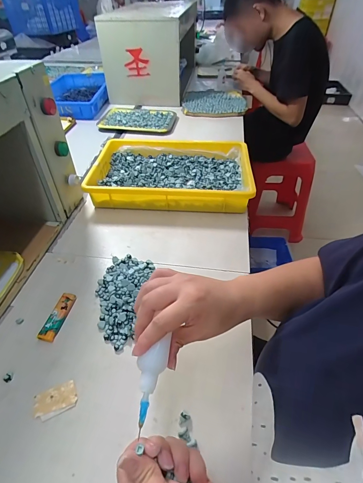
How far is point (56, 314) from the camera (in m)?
0.419
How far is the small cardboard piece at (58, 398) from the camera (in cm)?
34.4
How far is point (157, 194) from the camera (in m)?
0.644
